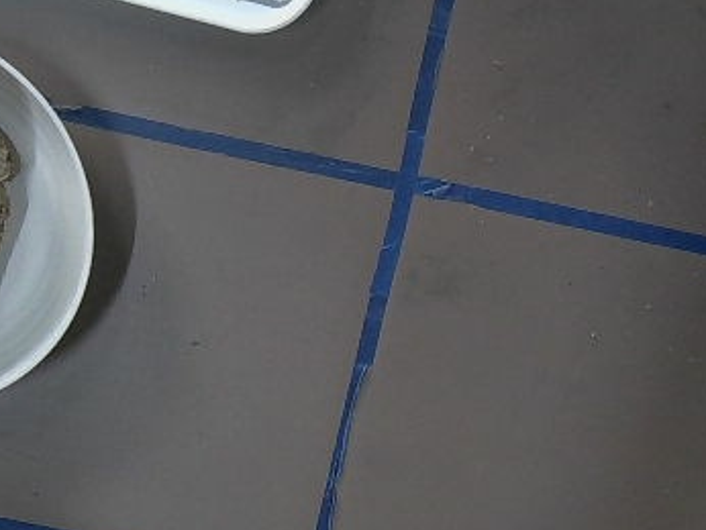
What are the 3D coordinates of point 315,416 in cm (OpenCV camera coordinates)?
(-2.1, 8.4, 52.1)

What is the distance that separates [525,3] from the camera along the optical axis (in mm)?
489

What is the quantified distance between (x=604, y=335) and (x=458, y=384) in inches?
3.27

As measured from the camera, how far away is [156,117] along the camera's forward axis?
49.8 cm

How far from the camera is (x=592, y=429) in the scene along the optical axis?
0.52m

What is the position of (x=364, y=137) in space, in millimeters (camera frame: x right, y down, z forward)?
(6, -66, 499)

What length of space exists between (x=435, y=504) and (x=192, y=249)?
0.20m

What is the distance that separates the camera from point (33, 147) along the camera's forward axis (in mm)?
494

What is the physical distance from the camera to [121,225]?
19.96 inches

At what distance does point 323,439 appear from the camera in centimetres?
52.3

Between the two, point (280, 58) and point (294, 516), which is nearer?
point (280, 58)

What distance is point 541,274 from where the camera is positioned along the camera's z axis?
509 mm

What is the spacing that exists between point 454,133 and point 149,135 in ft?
0.52

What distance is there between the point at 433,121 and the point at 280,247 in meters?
0.10

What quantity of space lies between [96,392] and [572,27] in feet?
1.04

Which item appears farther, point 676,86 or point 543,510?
point 543,510

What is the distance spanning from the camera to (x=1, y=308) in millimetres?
509

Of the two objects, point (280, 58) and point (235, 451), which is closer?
point (280, 58)

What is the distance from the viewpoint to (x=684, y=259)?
1.667 feet

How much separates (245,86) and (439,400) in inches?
7.78

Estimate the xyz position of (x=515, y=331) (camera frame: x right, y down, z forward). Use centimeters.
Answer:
(8.8, 3.6, 51.4)
